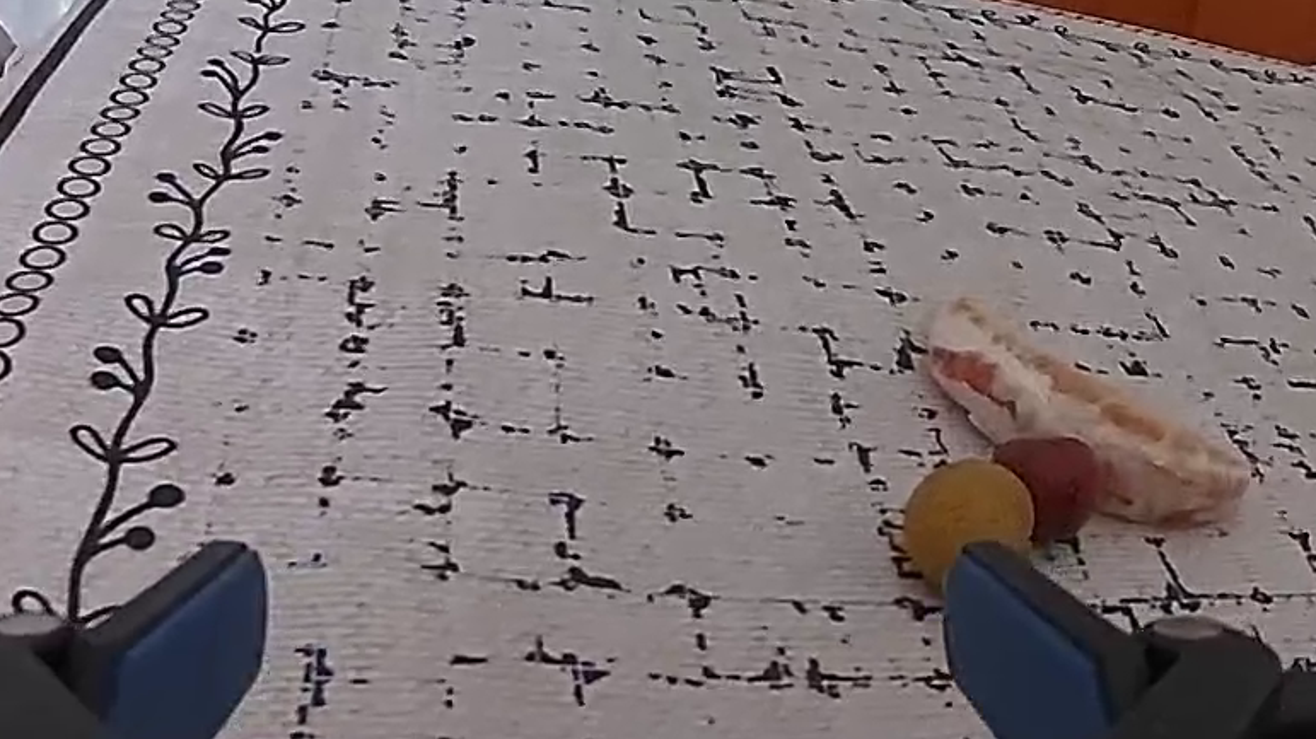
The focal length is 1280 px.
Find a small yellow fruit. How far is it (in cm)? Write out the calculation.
Location: (970, 502)
Endpoints: (901, 551), (1025, 486)
Span in the image = √((1025 - 901)² + (551 - 486)²) = 140 px
Physical span ≈ 2.7 cm
Distance from the camera = focal length × physical span / span in the image = 1280 × 2.7 / 140 = 24.7 cm
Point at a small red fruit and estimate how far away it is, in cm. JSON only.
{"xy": [1055, 471], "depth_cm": 25.0}
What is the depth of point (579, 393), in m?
0.270
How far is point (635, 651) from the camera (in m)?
0.214
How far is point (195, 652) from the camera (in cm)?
11.4
